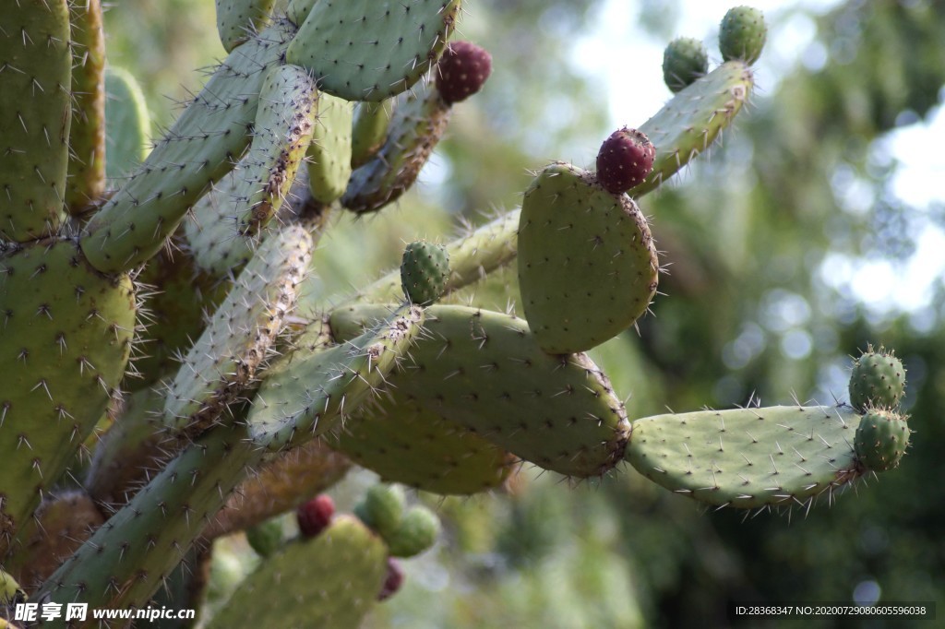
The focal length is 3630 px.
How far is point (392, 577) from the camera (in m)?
3.14
